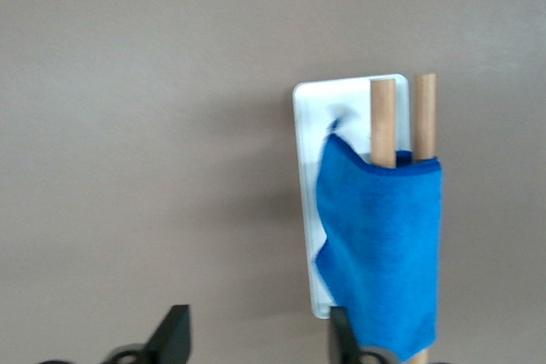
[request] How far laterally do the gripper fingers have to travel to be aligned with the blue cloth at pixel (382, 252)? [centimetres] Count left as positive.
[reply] -7.9
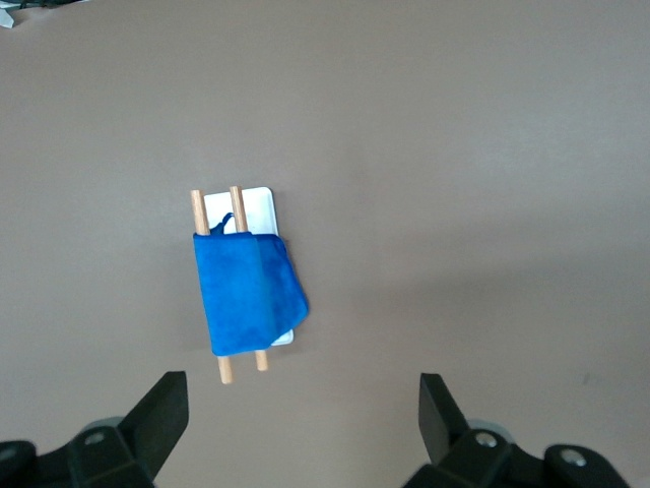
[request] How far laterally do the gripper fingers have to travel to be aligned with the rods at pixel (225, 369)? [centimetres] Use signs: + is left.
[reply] 12.4
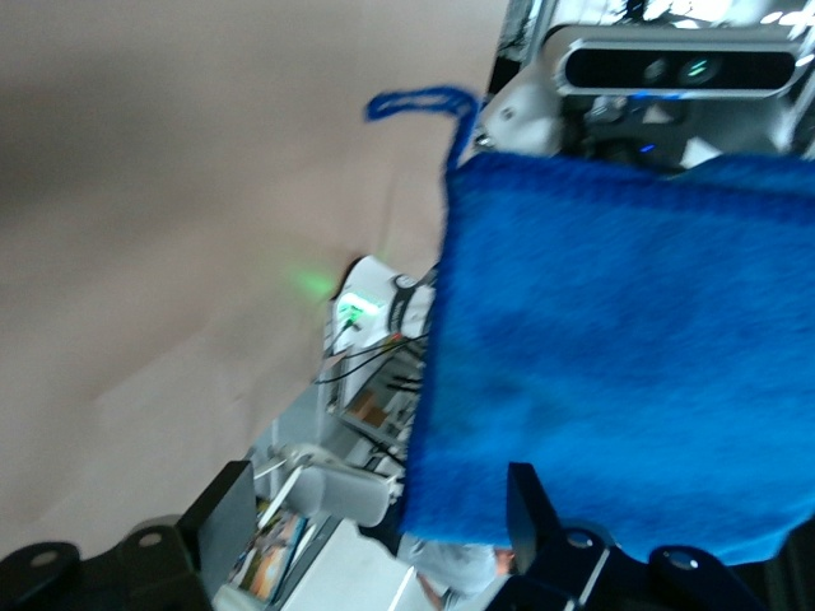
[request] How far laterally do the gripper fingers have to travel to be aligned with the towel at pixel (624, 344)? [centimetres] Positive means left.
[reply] -8.5
